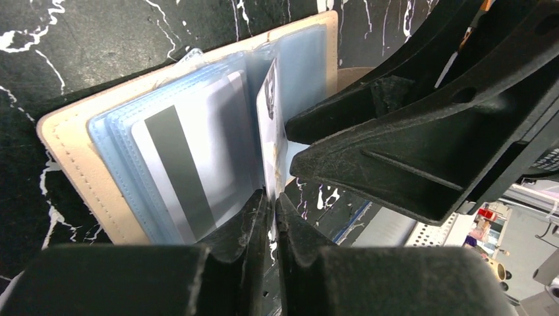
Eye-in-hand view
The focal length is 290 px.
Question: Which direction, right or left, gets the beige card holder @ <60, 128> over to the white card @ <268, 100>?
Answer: right

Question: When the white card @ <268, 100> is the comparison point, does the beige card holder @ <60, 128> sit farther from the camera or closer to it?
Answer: closer

